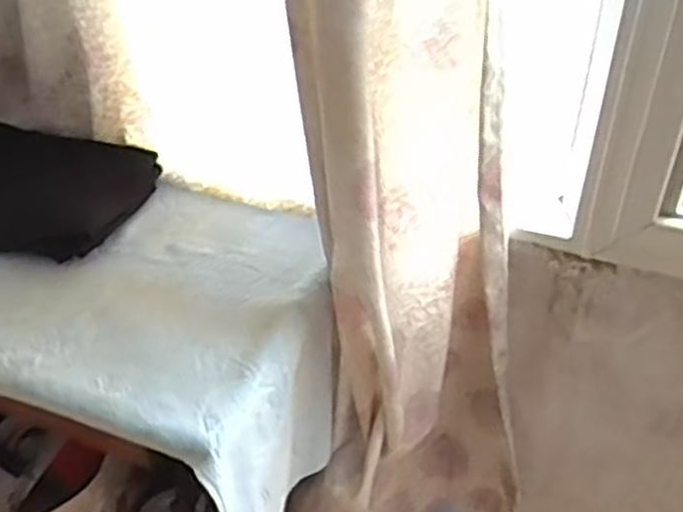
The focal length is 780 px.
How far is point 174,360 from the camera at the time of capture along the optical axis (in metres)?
0.89

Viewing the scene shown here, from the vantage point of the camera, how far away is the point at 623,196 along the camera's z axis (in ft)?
3.08

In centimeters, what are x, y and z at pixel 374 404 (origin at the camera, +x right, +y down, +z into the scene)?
(4.6, 20.9, 110.1)

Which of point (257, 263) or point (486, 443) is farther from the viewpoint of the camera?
point (486, 443)

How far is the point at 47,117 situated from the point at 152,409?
0.60m

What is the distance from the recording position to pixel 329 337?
1.01 metres

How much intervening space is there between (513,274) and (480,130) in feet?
0.82

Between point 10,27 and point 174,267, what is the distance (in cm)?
46.3

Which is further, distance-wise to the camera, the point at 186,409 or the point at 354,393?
the point at 354,393

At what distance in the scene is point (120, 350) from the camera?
89.9 cm

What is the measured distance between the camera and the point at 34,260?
1.02m

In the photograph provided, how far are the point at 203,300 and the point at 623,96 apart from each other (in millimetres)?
553

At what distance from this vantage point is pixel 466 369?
120.5 centimetres

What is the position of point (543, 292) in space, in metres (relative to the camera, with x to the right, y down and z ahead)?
(0.276, 0.050, 1.073)

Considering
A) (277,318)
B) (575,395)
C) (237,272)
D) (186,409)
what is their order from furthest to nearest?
(575,395)
(237,272)
(277,318)
(186,409)

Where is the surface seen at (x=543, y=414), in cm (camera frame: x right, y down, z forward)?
(30.2, 23.7, 117.4)

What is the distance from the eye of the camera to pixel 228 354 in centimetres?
89.2

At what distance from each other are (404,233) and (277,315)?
188mm

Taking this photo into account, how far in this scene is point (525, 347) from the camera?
1.14m

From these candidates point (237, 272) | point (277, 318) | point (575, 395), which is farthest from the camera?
point (575, 395)

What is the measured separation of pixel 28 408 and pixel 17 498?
17.39 inches

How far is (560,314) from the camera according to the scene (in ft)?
3.56

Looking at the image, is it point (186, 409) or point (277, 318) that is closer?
point (186, 409)
